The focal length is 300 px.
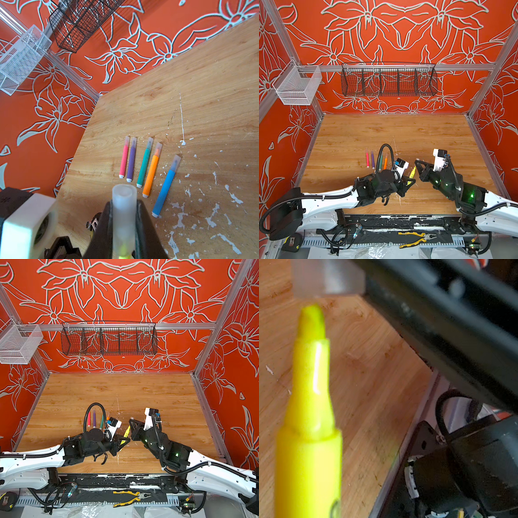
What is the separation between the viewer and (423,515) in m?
0.384

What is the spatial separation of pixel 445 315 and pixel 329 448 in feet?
0.106

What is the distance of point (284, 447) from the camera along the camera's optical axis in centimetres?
6.0

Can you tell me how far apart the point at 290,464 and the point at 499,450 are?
0.284 m

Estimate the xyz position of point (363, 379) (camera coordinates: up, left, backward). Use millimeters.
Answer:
(12, 38, -437)

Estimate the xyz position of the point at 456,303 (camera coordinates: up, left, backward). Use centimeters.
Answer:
(1.4, -1.1, -5.8)

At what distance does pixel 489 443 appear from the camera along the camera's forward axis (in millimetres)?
321

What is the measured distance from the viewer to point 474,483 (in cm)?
33.9

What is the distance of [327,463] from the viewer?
0.063m

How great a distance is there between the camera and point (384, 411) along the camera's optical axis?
0.440 metres

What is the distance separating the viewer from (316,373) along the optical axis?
6.1 cm

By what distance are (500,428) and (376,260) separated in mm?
290

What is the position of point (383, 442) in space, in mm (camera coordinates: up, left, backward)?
(-64, 10, -407)

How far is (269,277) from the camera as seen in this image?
395 millimetres

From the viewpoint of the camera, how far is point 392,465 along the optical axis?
400mm
